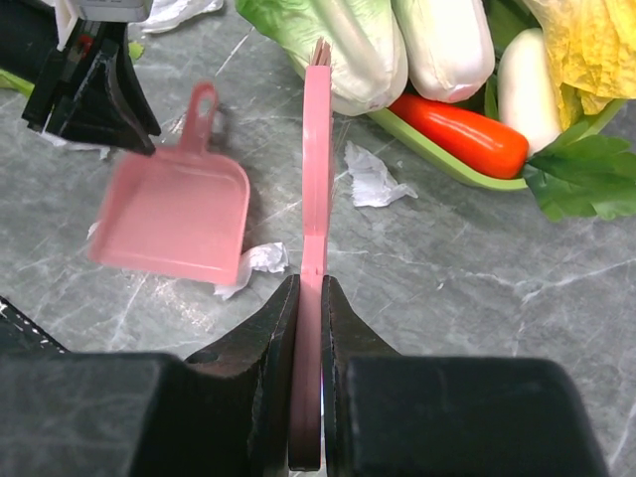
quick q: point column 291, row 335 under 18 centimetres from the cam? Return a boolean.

True

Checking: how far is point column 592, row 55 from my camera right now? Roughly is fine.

29 centimetres

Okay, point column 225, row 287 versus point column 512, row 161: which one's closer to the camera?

Point column 512, row 161

